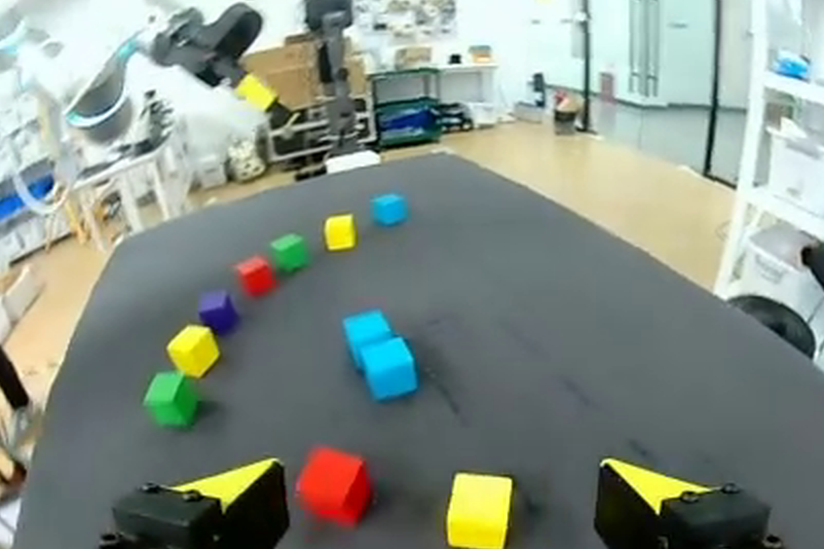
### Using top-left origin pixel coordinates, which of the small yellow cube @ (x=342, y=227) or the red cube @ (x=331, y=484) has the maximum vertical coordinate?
the red cube

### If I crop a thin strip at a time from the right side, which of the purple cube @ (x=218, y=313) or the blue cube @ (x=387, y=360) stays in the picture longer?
the purple cube

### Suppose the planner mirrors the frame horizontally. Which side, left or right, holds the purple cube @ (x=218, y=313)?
right

